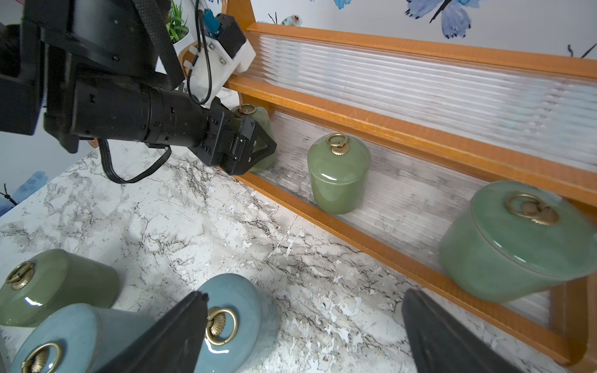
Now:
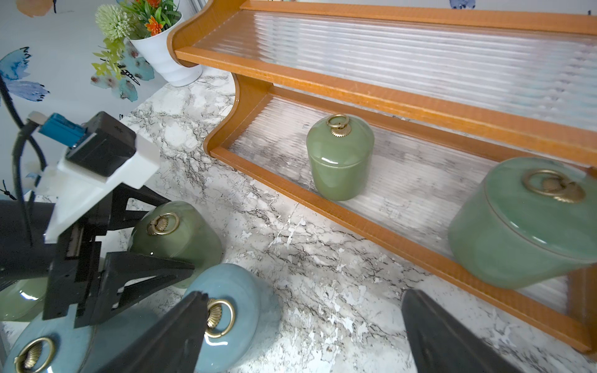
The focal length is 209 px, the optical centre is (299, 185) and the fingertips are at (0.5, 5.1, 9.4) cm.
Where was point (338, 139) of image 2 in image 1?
[337, 157]
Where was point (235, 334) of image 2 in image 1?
[237, 343]
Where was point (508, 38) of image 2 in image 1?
[492, 72]
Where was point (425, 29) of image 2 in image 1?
[418, 60]
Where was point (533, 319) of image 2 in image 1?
[517, 332]
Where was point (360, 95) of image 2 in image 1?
[359, 121]
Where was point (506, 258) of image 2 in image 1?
[491, 274]
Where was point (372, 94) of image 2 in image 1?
[369, 120]
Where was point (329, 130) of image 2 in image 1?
[329, 148]
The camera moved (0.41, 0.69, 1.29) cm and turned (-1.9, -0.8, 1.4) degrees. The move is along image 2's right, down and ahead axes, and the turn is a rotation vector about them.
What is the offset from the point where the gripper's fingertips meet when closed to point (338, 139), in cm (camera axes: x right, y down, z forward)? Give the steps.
Match in image 1: (337, 157)
Lens distortion: small, but non-square pixels can throw off triangulation
Depth by eye ≈ 21.8 cm
Right of the camera ≈ 4.0 cm
Down from the camera ≈ -4.4 cm
From the fingertips = (right, down, depth) − fingertips = (4.0, -4.4, 21.8) − (0.5, 5.1, 9.4) = (3.5, -9.5, 12.4) cm
Between the fingers? no
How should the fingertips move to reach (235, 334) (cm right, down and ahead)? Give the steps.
Match in image 1: (237, 343)
Lens distortion: small
Corrected for the turn = (237, 343) rotated by (1.9, 0.8, -1.4) degrees = (245, 333)
Shift in x = 245 − 235 = 10 px
Pixels from centre = 245 − 299 = -54 px
Depth = (focal length × move right − pixels from centre × move ahead) ÷ shift = (209 × 0.41 − (-54) × 1.29) ÷ 10 = (85.69 − (-69.66)) ÷ 10 = 155.35 ÷ 10 = 15.5 cm
Right of the camera ≈ -4.8 cm
Down from the camera ≈ 10.4 cm
From the fingertips = (right, down, depth) − fingertips = (-4.8, 10.4, 15.5) − (0.5, 5.1, 9.4) = (-5.3, 5.3, 6.1) cm
Between the fingers? no
